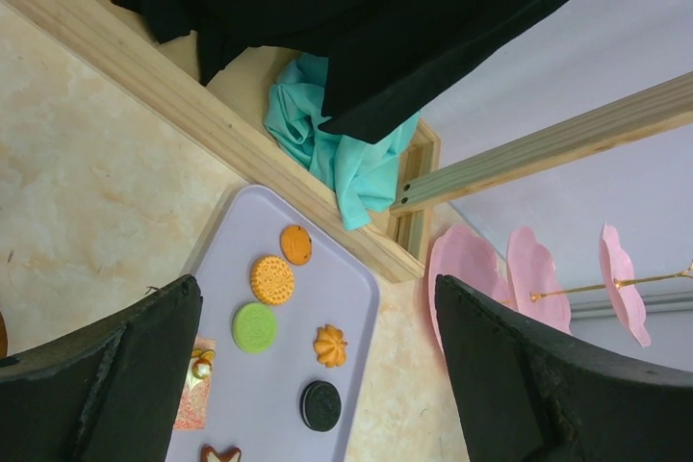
Prompt: Please say which is closer to the gripper's fingertips: the green round seen at x=254, y=320 or the black round seen at x=320, y=395.
Response: the green round

Prompt: in the frame, does the pink cake slice sit left or right of the black round seen at x=320, y=395?
Response: left

Prompt: I need the image direction: is the green round seen at x=254, y=320 up or down from the pink cake slice in this shot?
Response: up

